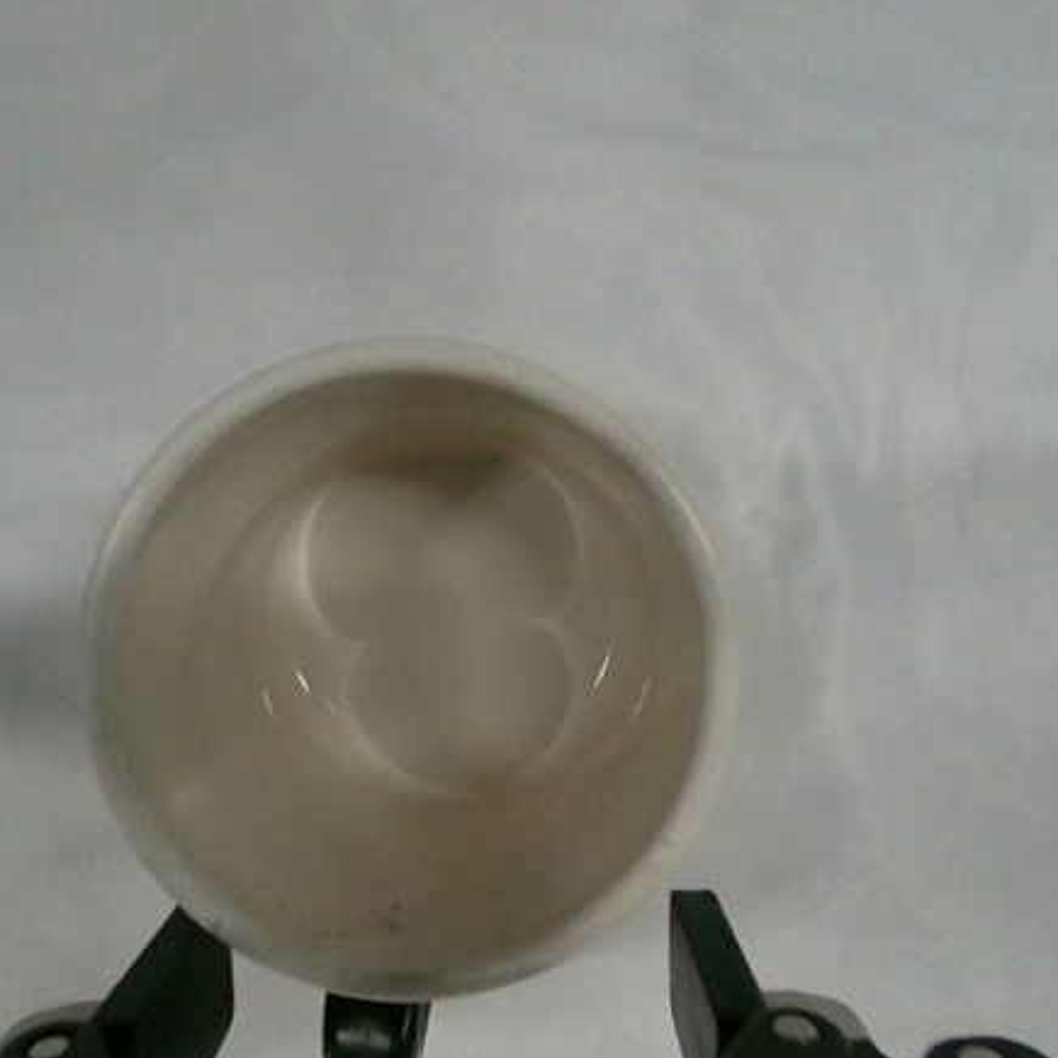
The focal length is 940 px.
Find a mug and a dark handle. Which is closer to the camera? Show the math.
Mug: at (409, 653), depth ≈ 19.4 cm
Dark handle: at (378, 1034), depth ≈ 16.9 cm
Compare the depths: 16.9 < 19.4
Answer: dark handle
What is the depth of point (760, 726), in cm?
20.7
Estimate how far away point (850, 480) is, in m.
0.205
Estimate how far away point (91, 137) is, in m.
0.200
